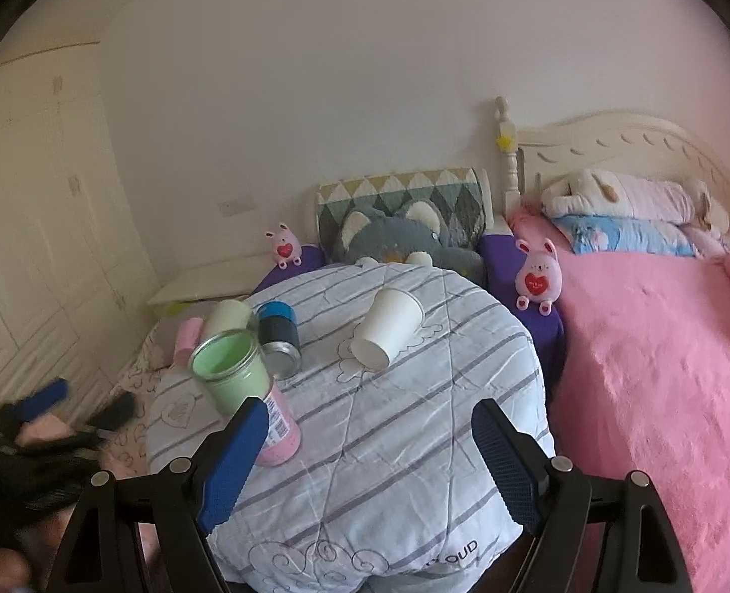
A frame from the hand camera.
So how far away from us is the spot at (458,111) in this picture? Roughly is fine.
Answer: 107 centimetres
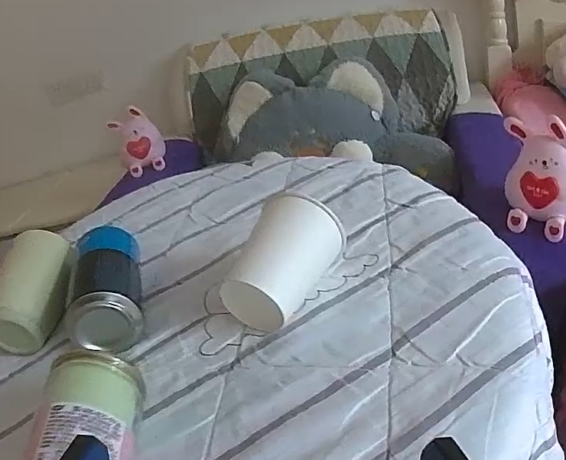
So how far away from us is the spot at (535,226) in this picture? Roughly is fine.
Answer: 60 centimetres
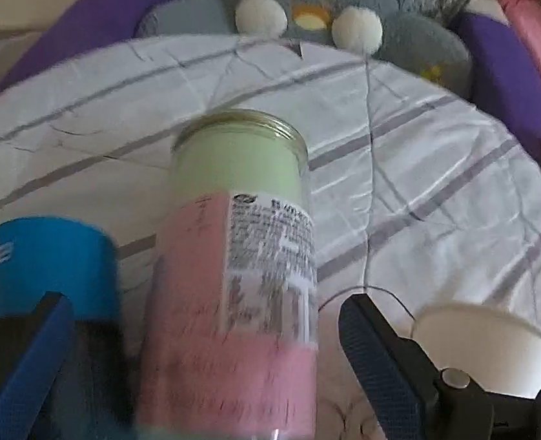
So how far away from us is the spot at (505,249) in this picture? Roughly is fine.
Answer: 21 centimetres
